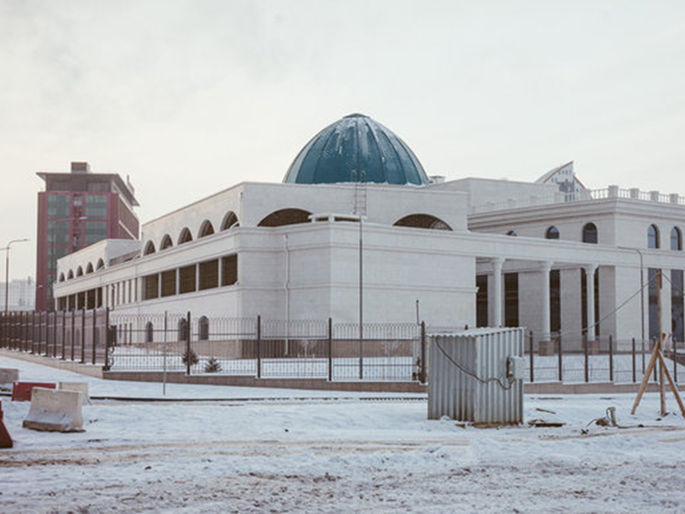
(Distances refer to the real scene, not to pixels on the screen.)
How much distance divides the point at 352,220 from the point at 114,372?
25707mm

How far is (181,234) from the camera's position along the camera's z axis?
66.9 meters

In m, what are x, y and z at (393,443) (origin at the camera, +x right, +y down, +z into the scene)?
(0.94, 3.43, 16.48)

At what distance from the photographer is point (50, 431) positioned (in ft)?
56.9

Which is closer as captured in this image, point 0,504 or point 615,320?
point 0,504

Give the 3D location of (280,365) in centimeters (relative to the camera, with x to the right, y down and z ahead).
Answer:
(-237, 413, 3414)

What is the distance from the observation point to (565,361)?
148 ft

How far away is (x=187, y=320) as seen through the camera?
32.4 metres

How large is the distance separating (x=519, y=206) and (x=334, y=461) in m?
58.4

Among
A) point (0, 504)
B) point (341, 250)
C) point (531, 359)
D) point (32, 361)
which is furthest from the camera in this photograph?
point (341, 250)

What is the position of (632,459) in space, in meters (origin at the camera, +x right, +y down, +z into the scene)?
(4.75, 3.32, 14.63)

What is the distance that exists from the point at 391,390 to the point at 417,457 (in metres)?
16.6

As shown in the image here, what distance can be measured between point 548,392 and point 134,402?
16042 millimetres

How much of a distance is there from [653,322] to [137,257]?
134 feet

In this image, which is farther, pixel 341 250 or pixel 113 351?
pixel 341 250

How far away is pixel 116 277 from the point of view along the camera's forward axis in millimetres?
76925

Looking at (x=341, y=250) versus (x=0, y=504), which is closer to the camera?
(x=0, y=504)

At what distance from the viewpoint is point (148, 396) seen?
2666cm

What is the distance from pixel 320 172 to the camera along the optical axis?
66.3 m

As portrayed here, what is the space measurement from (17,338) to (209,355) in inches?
424

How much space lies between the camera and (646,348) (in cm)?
6082

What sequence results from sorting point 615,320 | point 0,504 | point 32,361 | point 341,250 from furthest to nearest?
point 615,320 → point 341,250 → point 32,361 → point 0,504

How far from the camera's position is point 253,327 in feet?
171
